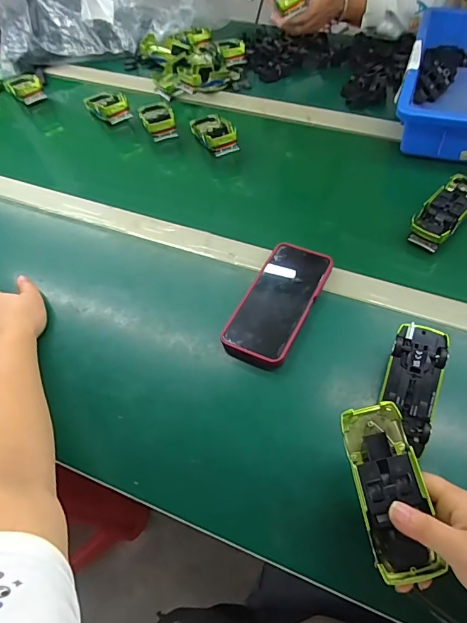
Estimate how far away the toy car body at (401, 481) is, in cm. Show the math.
Opposite edges: (370, 405), (417, 585)
Real span parallel to the image plane ≈ 15.1 cm
Span in the image = √((417 − 370)² + (585 − 405)²) = 186 px
Focal length ≈ 400 px
Depth = focal length × real span / span in the image = 400 × 15.1 / 186 = 32.5 cm
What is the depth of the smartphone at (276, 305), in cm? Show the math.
Opposite edges: (307, 249), (247, 362)
Real span parallel to the image plane ≈ 15.6 cm
Span in the image = √((307 − 247)² + (362 − 249)²) = 128 px
Depth = focal length × real span / span in the image = 400 × 15.6 / 128 = 48.8 cm
